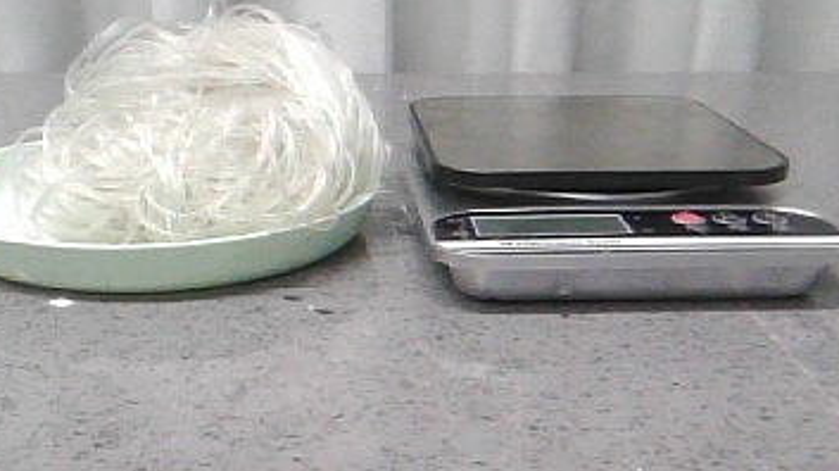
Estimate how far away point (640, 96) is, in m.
0.923
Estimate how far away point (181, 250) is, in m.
0.397
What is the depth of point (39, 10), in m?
0.845
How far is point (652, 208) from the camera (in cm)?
43.6
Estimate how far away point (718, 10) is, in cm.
83.2
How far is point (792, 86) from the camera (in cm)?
92.1
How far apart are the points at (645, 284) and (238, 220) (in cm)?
13.9
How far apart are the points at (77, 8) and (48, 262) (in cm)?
57.1
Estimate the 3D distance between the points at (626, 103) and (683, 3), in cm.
8.4
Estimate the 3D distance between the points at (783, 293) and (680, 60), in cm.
54.8
